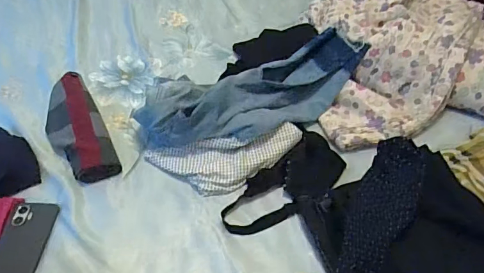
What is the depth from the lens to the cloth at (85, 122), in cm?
88.2
